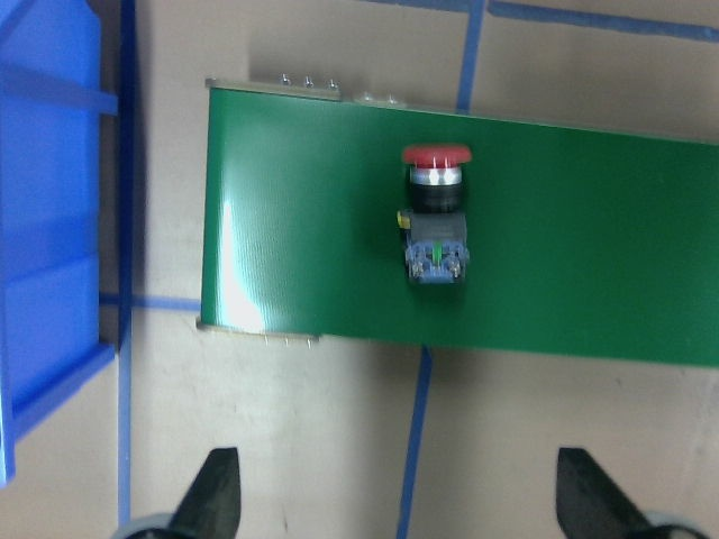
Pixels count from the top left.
Relative to the camera, the red button seen at (x=437, y=219) sits at a depth of 31.5 centimeters.
Measured from the camera, the closer of point (x=267, y=117) and point (x=182, y=127) is point (x=267, y=117).
Measured from the camera, point (x=431, y=366) is 42.2 centimeters away.
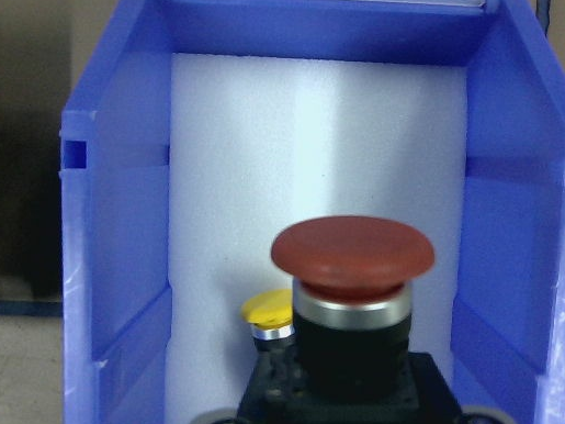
Relative to the camera, point (x=432, y=155) sits at a depth of 29.8 centimeters.
Measured from the camera, the closer of the red mushroom-capped push-button seen at (x=351, y=249) and point (x=120, y=89) is the red mushroom-capped push-button seen at (x=351, y=249).
Measured from the camera, point (x=353, y=355) is 12.8 centimeters away.
